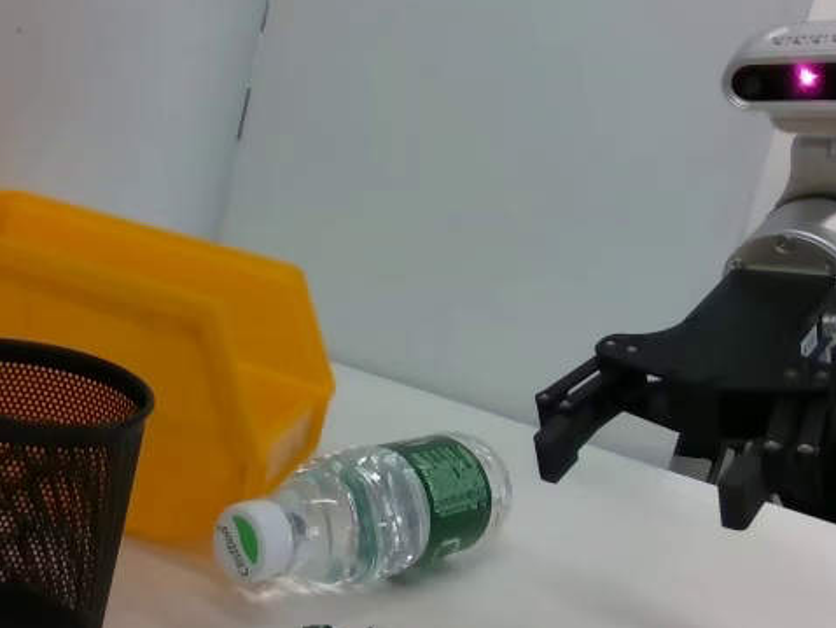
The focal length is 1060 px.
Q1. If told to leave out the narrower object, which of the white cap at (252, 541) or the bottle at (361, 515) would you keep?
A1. The bottle.

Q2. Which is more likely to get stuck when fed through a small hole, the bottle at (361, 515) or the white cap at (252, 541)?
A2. The bottle.

